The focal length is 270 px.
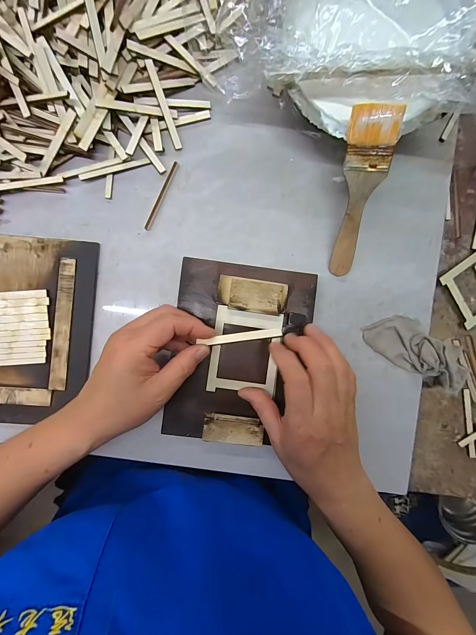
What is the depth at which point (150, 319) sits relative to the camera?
23.4 cm

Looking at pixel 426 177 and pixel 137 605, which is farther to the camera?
pixel 426 177

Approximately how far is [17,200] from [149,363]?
244 millimetres

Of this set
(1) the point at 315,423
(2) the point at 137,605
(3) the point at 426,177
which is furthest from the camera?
(3) the point at 426,177

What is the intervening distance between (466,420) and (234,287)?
0.32 metres

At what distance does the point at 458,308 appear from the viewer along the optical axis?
318 mm

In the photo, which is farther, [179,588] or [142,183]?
[142,183]

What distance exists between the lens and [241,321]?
289mm

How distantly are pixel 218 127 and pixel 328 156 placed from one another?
0.13 meters

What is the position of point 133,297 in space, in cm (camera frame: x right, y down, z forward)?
(-11.4, -2.2, 29.7)

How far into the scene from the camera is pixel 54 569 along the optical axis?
178 millimetres

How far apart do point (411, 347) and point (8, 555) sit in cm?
39.2

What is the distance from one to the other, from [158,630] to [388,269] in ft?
1.16

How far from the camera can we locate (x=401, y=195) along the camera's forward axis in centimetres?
30.9

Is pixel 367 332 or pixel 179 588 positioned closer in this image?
pixel 179 588

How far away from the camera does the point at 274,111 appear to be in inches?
12.09

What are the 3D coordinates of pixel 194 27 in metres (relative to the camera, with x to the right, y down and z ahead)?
(-0.046, -0.305, 0.287)

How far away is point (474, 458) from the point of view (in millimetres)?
323

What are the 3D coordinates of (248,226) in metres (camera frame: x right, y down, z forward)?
(0.012, -0.101, 0.304)

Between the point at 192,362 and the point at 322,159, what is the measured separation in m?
0.27

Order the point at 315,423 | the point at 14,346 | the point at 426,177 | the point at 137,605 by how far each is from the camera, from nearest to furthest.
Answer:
1. the point at 137,605
2. the point at 315,423
3. the point at 14,346
4. the point at 426,177

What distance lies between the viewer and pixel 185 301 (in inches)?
11.49

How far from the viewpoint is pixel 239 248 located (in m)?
0.30
